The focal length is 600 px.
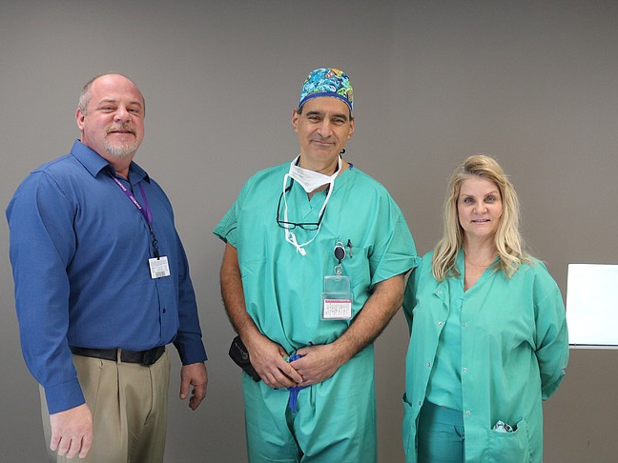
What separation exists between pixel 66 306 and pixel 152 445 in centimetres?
64

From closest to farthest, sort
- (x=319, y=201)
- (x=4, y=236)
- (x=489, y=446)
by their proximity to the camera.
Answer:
(x=489, y=446) → (x=319, y=201) → (x=4, y=236)

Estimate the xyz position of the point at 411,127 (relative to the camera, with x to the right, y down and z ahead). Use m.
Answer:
(0.50, -0.51, 2.90)

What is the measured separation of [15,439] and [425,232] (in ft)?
6.91

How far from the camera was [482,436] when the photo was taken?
5.95ft

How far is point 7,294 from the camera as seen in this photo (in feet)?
8.86

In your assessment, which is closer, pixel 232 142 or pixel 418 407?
pixel 418 407

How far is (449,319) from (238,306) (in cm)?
75

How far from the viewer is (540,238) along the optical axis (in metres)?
2.89

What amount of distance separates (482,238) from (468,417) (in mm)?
577

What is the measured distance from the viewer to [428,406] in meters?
1.95

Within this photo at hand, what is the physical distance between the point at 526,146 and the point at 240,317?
1648mm

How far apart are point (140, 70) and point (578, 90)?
6.74 ft

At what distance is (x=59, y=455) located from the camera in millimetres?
1835

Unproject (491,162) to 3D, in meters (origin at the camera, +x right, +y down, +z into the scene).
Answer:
(0.60, -0.23, 1.97)

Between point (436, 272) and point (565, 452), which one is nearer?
point (436, 272)

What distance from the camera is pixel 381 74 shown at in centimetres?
288

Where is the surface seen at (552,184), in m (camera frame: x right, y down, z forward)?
(1.18, -0.23, 2.87)

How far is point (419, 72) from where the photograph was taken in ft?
9.45

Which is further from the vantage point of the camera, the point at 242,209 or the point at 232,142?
the point at 232,142

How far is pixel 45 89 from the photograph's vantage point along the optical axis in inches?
106

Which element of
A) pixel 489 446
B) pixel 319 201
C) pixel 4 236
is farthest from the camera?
pixel 4 236

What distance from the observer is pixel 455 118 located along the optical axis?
9.47 ft
